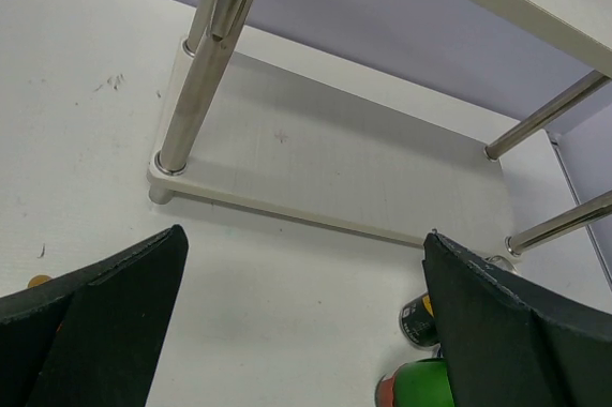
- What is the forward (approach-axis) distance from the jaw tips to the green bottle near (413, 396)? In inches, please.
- 0.8 in
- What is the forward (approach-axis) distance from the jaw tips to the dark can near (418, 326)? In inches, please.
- 4.2 in
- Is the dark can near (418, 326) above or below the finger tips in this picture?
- Below
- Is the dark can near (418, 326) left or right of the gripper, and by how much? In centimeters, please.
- 11.8 cm to the right
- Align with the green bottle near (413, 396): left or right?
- Right
